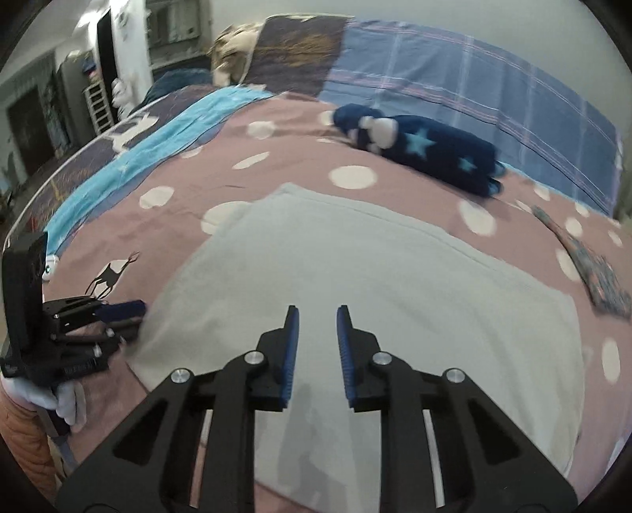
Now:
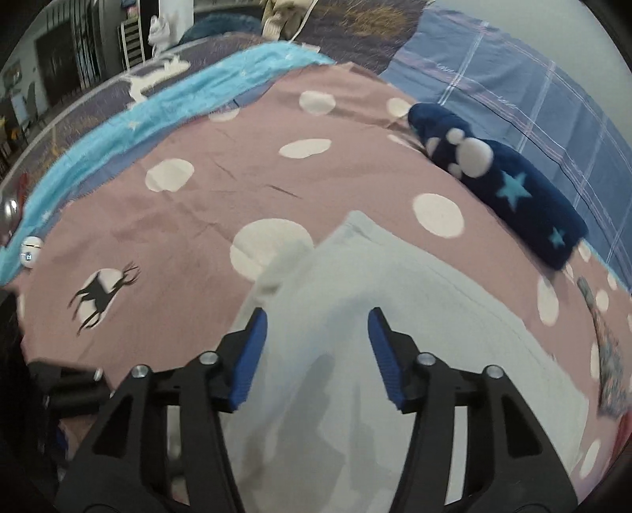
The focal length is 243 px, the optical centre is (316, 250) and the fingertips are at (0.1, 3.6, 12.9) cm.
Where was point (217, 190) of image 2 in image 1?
[191, 197]
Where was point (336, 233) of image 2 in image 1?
[270, 195]
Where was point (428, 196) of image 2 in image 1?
[344, 167]
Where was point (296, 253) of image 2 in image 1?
[240, 210]
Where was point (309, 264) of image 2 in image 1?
[248, 213]
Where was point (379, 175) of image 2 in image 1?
[304, 163]
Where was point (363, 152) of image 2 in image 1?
[293, 153]
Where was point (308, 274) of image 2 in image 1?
[248, 219]
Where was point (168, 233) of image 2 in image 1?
[159, 227]
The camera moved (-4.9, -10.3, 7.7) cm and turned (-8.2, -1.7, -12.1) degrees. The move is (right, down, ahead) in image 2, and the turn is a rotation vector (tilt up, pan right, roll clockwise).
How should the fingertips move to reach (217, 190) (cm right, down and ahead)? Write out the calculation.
Same point in image 1: (191, 197)
Lens distortion: too large to triangulate
Depth ≈ 25.0 cm
Right of the camera ≈ -11.1 cm
Down from the camera ≈ -6.8 cm
From the fingertips = (right, down, depth) - fingertips = (-11.1, -6.8, 25.0) - (0.1, 3.6, 12.9) = (-11.2, -10.4, 12.1) cm
Would the fingertips close on that exact spot? no
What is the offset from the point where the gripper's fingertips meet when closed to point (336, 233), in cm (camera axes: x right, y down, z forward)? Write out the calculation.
Same point in image 1: (270, 195)
Lens distortion: small
With the camera's turn undone = (270, 195) rotated by (8.2, 1.7, 12.1) degrees = (292, 149)
Shift in y = 149 - 233 = -84 px
Pixels from centre = 149 - 250 = -101 px
Depth = (focal length * move down - pixels from centre * move ahead) / shift = (243 * (-10.3) - (-101) * 7.7) / (-84) = (-2502.9 - (-777.7)) / (-84) = -1725.2 / (-84) = 20.5 cm
Right of the camera = (x - centre x) * depth / focal length = (336 - 316) * 20.5 / 243 = 1.7 cm
Down from the camera = (y - centre y) * depth / focal length = (233 - 250) * 20.5 / 243 = -1.4 cm
From the fingertips = (right, down, depth) - fingertips = (1.7, -1.4, 20.5) - (0.1, 3.6, 12.9) = (1.6, -5.0, 7.6) cm
Would the fingertips close on that exact spot? no
